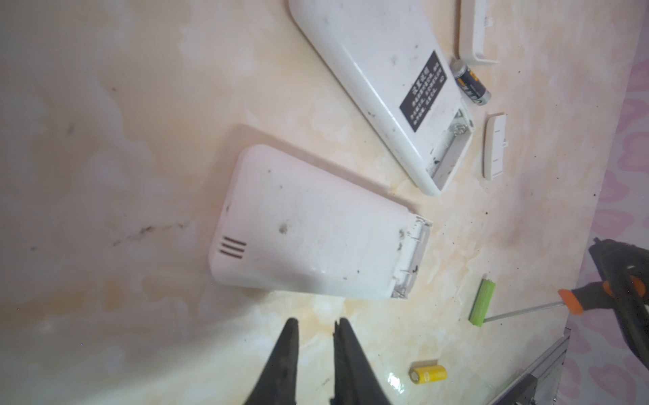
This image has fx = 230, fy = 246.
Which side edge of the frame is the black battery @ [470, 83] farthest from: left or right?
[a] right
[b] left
[b]
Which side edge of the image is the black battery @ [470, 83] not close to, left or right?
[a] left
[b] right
[a]
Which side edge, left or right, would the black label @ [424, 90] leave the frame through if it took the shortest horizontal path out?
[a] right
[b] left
[a]
